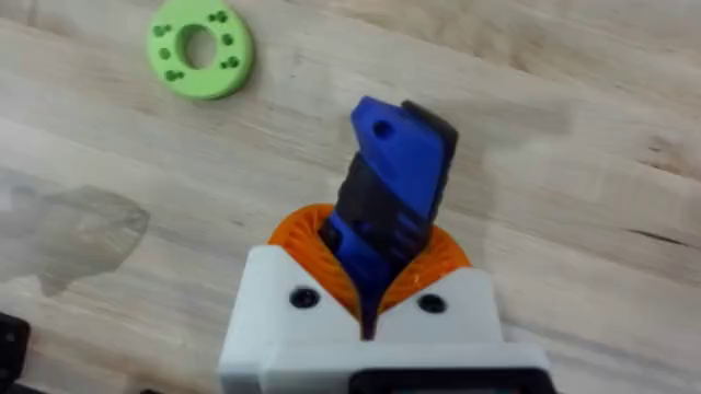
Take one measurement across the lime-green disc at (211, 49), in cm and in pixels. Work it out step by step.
True span ≈ 9.1 cm
Edge pixels: (148, 49), (252, 49)
Apparent span = 252 - 148 = 104 px
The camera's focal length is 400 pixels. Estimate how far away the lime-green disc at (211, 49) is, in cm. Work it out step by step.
Depth = focal length · true span / apparent span = 400 · 9.1 / 104 = 35.0 cm
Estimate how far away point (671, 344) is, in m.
0.379
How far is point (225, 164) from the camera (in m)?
0.381
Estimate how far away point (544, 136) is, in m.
0.365
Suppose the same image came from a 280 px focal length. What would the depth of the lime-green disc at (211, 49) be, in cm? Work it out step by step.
Depth = focal length · true span / apparent span = 280 · 9.1 / 104 = 24.5 cm
